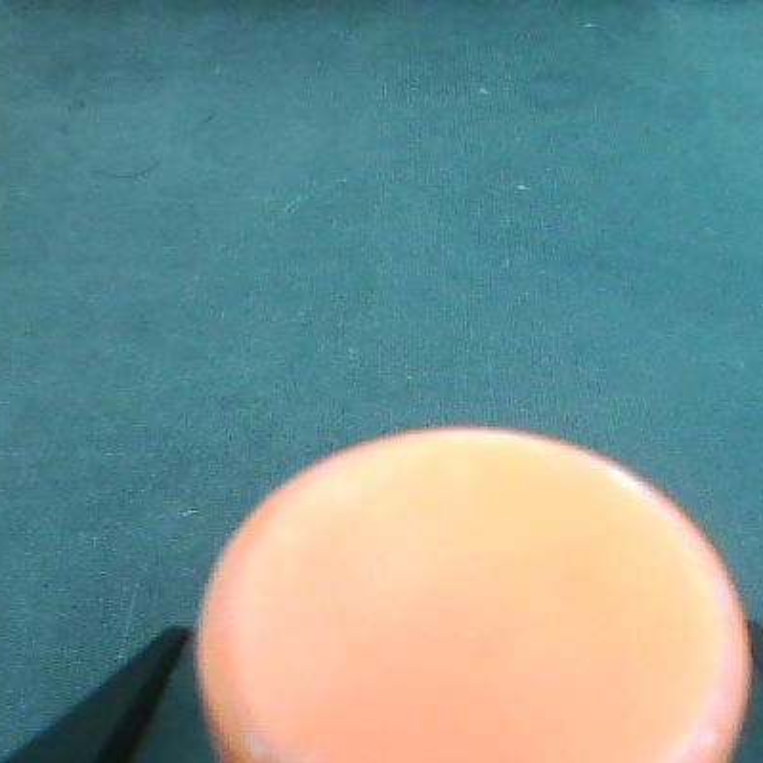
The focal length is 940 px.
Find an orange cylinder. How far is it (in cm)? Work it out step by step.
Position in the image: (475, 651)
Edge pixels: (199, 673), (746, 673)
Apparent size = 746 - 199 = 547 px
Actual size ≈ 4.3 cm
Depth = focal length * actual size / apparent size = 940 * 4.3 / 547 = 7.4 cm
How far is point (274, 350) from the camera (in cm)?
50.6
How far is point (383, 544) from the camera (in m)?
0.09
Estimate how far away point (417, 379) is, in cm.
49.2
